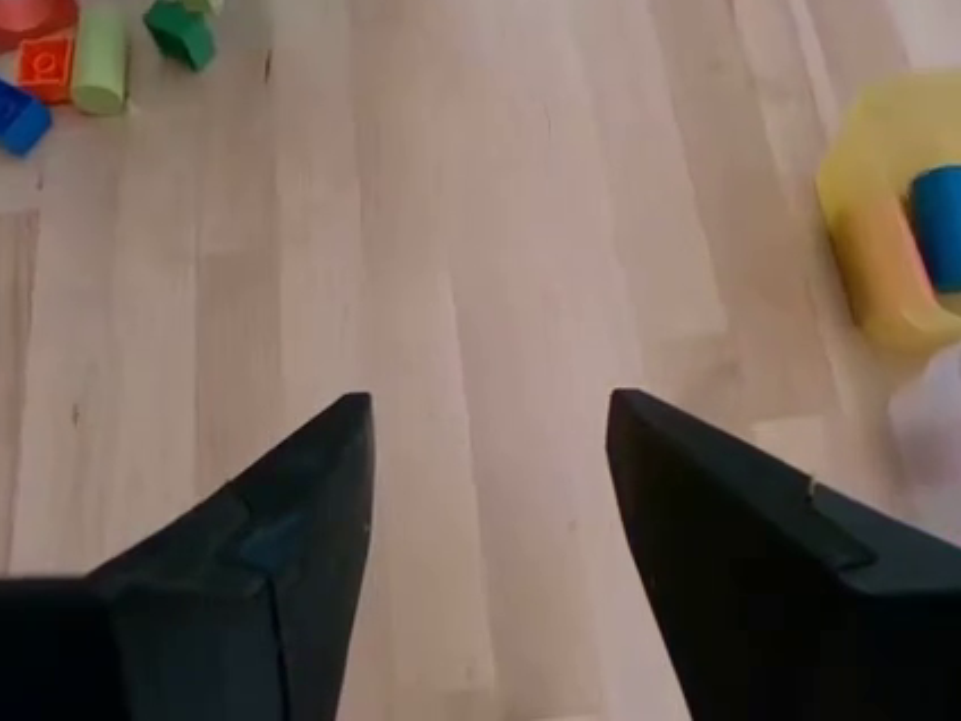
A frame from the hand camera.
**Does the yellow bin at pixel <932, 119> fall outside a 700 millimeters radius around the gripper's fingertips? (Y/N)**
N

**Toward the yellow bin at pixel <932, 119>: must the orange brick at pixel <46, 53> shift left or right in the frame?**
right

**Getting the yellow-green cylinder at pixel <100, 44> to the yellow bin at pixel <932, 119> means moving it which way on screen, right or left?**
right

